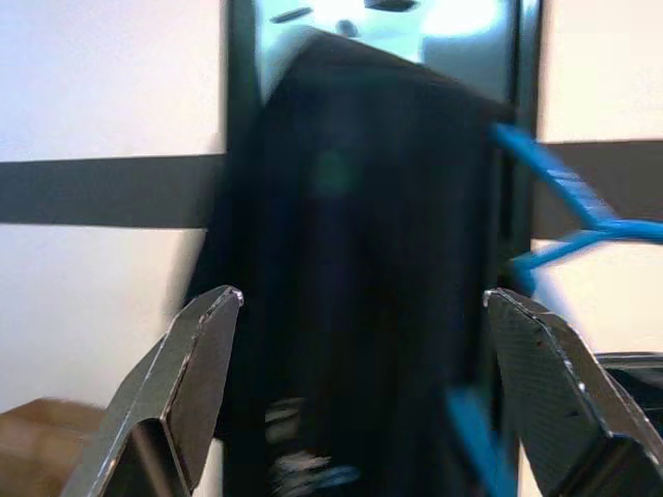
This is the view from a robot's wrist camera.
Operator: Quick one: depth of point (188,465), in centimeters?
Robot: 7.2cm.
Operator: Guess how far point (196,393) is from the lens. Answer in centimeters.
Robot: 7.6cm.
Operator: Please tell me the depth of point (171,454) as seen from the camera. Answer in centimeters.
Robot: 6.9cm.
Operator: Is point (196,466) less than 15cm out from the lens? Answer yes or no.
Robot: Yes.
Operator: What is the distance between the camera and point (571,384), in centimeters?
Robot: 7.5cm.
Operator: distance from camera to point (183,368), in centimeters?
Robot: 7.5cm.
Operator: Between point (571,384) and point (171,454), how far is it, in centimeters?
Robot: 7.0cm.
